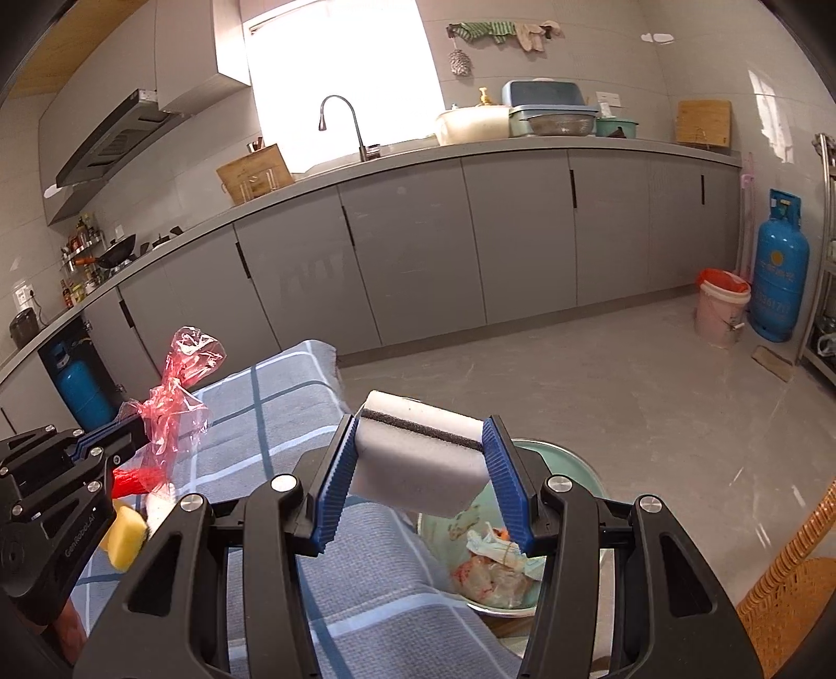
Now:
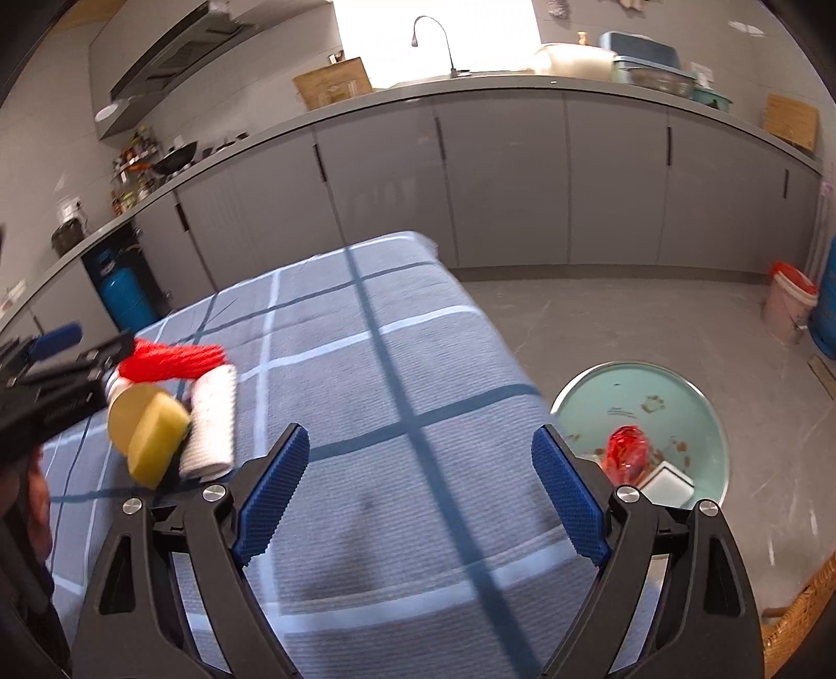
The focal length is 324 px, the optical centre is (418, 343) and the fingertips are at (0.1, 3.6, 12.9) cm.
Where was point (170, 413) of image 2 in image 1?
[132, 521]
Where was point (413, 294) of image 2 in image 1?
[295, 417]
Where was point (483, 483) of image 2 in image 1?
[322, 569]
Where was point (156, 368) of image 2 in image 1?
[118, 487]
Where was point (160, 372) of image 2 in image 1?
[121, 490]
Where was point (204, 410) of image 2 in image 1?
[155, 518]
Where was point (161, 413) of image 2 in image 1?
[126, 521]
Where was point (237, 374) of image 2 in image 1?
[175, 489]
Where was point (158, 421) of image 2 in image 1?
[125, 527]
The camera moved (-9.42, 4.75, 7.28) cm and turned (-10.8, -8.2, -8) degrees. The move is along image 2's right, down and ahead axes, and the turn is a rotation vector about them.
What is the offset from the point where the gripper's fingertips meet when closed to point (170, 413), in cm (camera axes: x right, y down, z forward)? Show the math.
Match in image 1: (132, 521)
Lens distortion: too large to triangulate
Estimated depth ≈ 18.0 cm
Right of the camera ≈ -18.1 cm
Down from the camera ≈ 5.1 cm
Offset = (right, down, depth) − fingertips = (-18.1, 5.1, 18.0) − (0.1, 3.6, 12.9) = (-18.2, 1.5, 5.1) cm
Between the fingers? no
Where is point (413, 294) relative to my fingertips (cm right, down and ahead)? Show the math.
Match in image 1: (295, 417)
Lens distortion: too large to triangulate
Estimated depth ≈ 31.4 cm
Right of the camera = (x − centre x) × depth / focal length = (413 − 418) × 31.4 / 324 = -0.5 cm
Down from the camera = (y − centre y) × depth / focal length = (294 − 343) × 31.4 / 324 = -4.7 cm
Offset = (right, down, depth) − fingertips = (-0.5, -4.7, 31.4) − (0.1, 3.6, 12.9) = (-0.6, -8.3, 18.5) cm
Between the fingers? no
